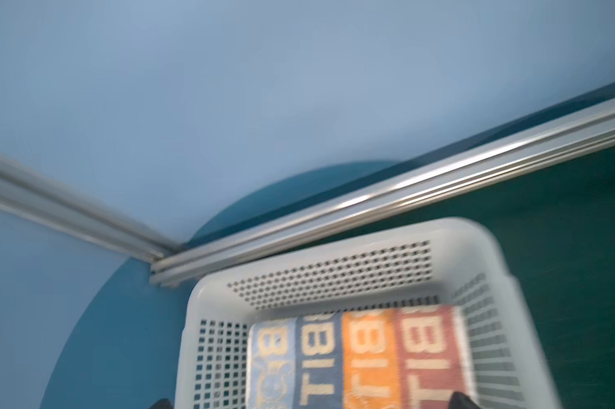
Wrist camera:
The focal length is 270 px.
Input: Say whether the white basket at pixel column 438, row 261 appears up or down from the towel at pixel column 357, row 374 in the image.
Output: up
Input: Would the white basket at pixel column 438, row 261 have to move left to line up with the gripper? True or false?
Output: True.
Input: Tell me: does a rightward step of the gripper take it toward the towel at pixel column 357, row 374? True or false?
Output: True.
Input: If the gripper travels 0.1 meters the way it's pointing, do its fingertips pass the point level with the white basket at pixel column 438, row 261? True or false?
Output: False.
